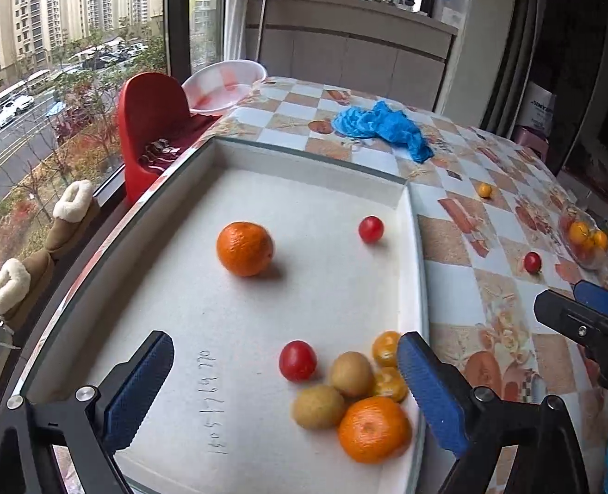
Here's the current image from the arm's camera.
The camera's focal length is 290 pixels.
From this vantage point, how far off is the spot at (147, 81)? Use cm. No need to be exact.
70 cm
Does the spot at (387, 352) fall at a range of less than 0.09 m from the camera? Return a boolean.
False
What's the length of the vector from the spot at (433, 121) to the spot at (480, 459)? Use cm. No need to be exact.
64 cm
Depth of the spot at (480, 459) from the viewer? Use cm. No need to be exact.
4 cm
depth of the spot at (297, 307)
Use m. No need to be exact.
0.19 m
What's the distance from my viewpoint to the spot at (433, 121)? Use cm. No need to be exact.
54 cm
